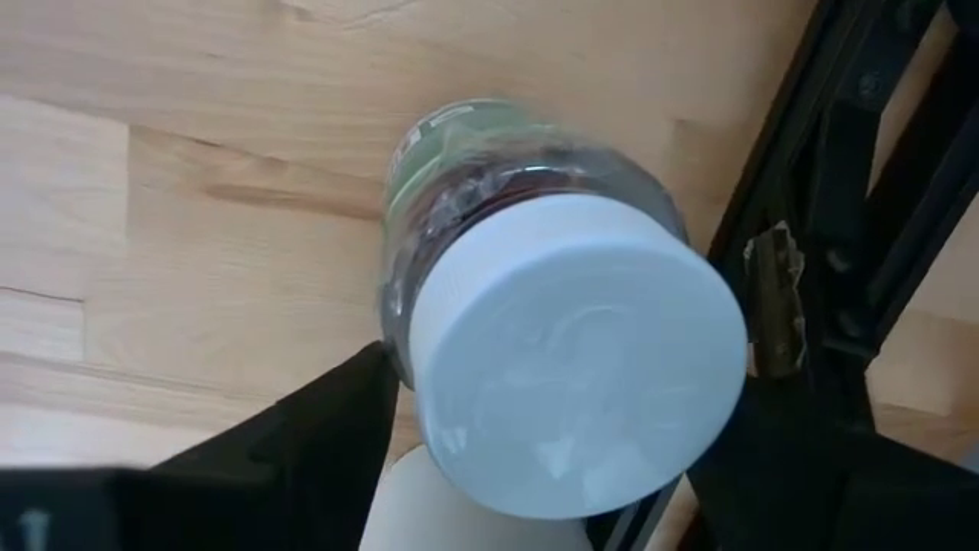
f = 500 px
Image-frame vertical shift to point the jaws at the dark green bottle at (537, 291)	up
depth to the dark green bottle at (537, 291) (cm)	7
